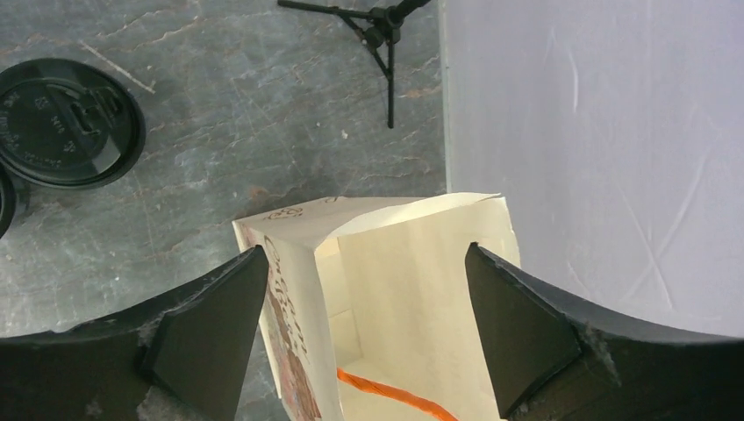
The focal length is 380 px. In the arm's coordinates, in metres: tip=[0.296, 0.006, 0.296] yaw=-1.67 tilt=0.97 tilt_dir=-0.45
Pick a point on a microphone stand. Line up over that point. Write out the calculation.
Microphone stand: at (386, 35)
Spot straight below the gripper: (249, 225)
Gap right in the picture ≈ 0.132 m
Gap up in the picture ≈ 0.205 m
Picture right, in the arm's axes = (cos(yaw), sin(yaw)) = (cos(-1.67), sin(-1.67)) = (-0.099, -0.995)
Picture up, in the arm's axes = (-sin(yaw), cos(yaw)) = (0.995, -0.099)
Move = gap right × picture right + gap up × picture up = 0.132 × (-0.099, -0.995) + 0.205 × (0.995, -0.099) = (0.191, -0.152) m
Target = tip + move = (0.296, 0.006) + (0.191, -0.152) = (0.487, -0.146) m
Distance to move = √(0.191² + (-0.152)²) = 0.244 m
Lined up already (within 0.02 m)? 0.244 ≥ 0.02, so no
